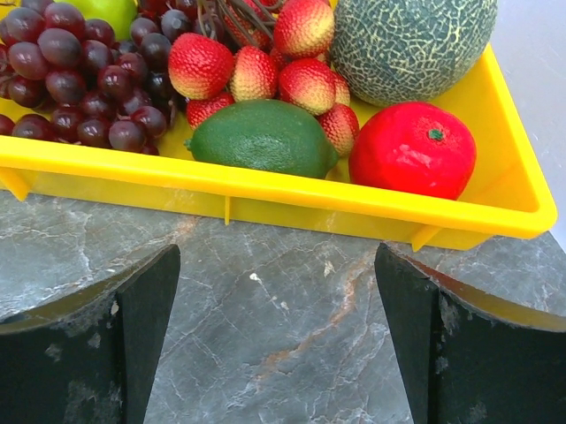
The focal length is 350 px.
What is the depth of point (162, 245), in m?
0.217
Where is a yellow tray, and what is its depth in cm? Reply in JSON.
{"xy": [506, 200], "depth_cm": 21.6}
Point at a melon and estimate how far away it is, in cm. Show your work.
Pixel: (400, 50)
Edge pixels: (331, 53), (482, 53)
Span in the image = 482 - 331 = 151 px
Real span ≈ 10.5 cm
Distance from the camera = focal length · real span / span in the image = 350 · 10.5 / 151 = 24.3 cm
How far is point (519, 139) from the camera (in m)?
0.220
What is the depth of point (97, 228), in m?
0.216
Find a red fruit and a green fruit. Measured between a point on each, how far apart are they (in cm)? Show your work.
Red fruit: at (413, 147), depth ≈ 19.6 cm
Green fruit: at (271, 136), depth ≈ 19.3 cm
Gap across the image ≈ 8.0 cm
Depth gap = 19.6 - 19.3 = 0.3 cm
Distance = √(gap across the image² + depth gap²) = √(8.0² + 0.3²) = 8.0 cm
